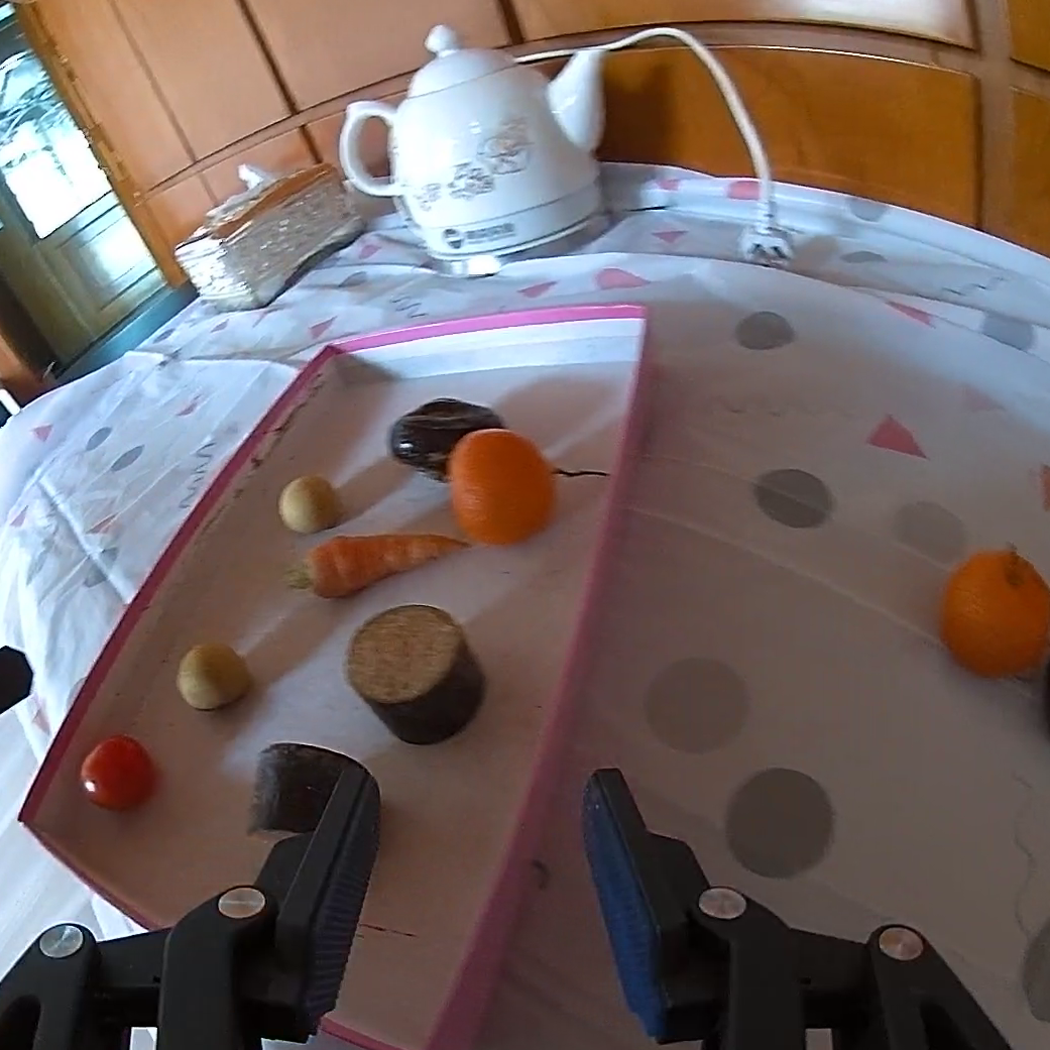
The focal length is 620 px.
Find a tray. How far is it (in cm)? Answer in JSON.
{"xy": [462, 805], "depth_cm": 17.1}
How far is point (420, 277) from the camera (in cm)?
42.6
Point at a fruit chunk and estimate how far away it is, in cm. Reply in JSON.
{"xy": [210, 678], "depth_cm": 20.5}
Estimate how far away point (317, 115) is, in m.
0.568
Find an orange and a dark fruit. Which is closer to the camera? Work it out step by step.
Orange: pixel (501, 481), depth ~ 20.0 cm
Dark fruit: pixel (423, 436), depth ~ 23.4 cm
Comparison: 20.0 < 23.4
Answer: orange
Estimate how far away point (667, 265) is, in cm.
28.7
